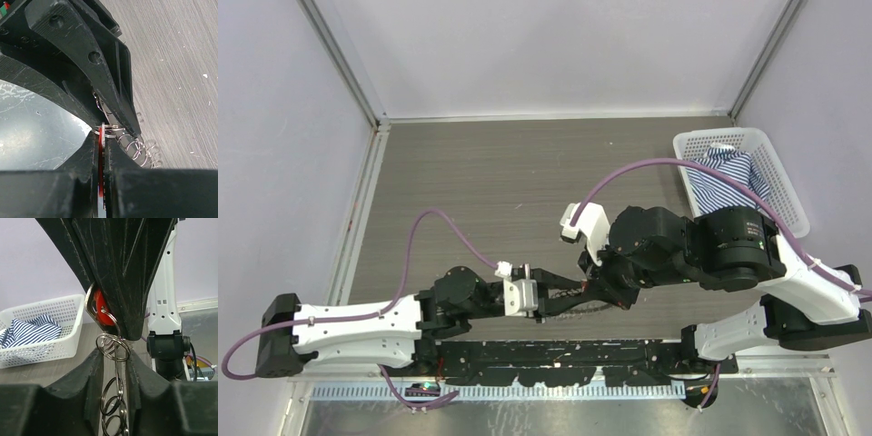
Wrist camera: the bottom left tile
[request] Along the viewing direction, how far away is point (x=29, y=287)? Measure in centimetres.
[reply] 76.4 centimetres.
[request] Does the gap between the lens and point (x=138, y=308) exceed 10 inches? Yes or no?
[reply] No.
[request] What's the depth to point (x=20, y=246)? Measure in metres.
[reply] 0.677 metres.
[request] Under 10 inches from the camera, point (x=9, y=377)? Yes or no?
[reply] No.
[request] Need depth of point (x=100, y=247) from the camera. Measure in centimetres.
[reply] 8.4 centimetres.
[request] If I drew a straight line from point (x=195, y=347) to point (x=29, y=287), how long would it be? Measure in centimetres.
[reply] 61.1 centimetres.
